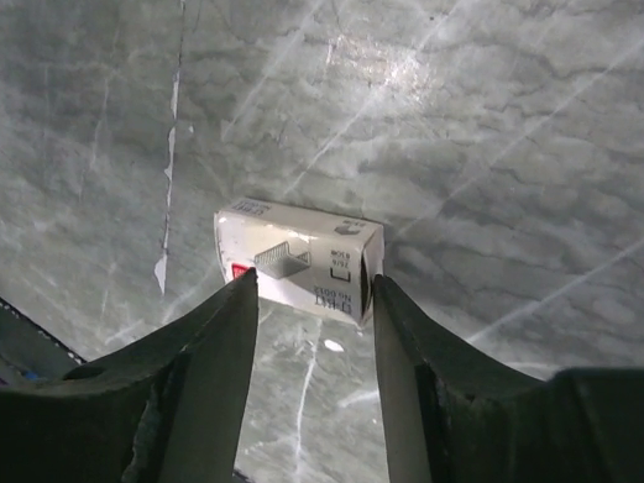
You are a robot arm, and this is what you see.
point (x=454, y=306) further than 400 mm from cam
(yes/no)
no
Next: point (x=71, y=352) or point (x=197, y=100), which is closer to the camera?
point (x=197, y=100)
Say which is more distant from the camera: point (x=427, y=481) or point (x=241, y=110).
point (x=241, y=110)
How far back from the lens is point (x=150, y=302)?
240 mm
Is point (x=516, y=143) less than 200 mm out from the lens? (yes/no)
yes
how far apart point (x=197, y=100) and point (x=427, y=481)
140 mm
